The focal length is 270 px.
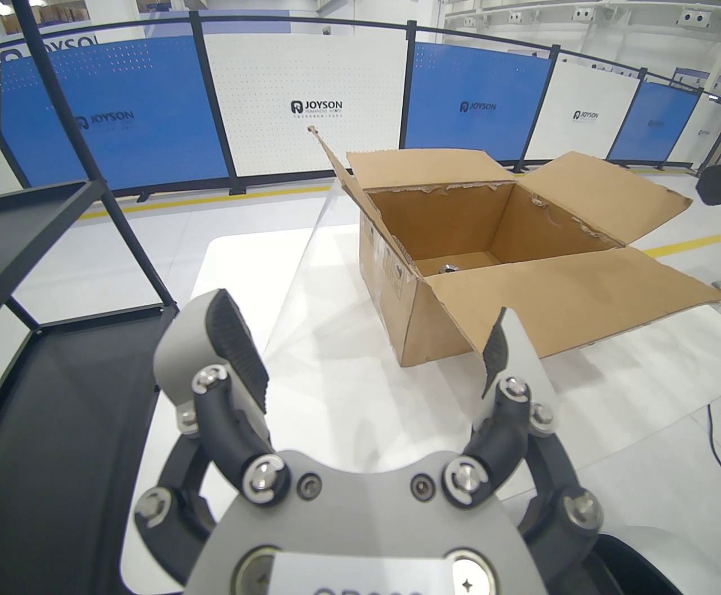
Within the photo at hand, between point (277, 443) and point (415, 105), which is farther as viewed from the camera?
point (415, 105)

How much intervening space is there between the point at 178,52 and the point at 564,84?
10.977 feet

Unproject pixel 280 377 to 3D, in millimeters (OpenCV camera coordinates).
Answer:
(-115, 107, 360)

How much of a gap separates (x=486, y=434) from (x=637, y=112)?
15.662 ft

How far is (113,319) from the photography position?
69.4cm

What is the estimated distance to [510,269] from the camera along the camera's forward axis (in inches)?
10.65

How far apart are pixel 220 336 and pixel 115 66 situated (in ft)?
8.676

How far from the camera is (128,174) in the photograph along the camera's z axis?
79.16 inches

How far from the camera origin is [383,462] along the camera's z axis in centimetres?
28.6

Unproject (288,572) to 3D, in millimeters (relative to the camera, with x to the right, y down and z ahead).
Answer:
(-15, 52, 48)

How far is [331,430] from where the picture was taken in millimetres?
310

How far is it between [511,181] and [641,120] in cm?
436.0

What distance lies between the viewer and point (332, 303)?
467 millimetres

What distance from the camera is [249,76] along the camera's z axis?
1842 millimetres

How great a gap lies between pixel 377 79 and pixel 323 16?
22.50 inches

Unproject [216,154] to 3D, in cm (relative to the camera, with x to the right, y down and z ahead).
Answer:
(-120.5, -116.0, 211.3)

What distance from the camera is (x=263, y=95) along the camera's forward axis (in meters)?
1.940

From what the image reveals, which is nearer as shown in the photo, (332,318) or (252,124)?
(332,318)

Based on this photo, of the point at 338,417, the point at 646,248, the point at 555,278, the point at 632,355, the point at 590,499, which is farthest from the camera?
the point at 646,248

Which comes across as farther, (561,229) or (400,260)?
(561,229)

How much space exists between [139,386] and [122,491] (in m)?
0.216

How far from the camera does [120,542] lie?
0.360 meters

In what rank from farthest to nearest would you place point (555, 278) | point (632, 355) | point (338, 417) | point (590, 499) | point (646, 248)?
point (646, 248), point (632, 355), point (338, 417), point (555, 278), point (590, 499)
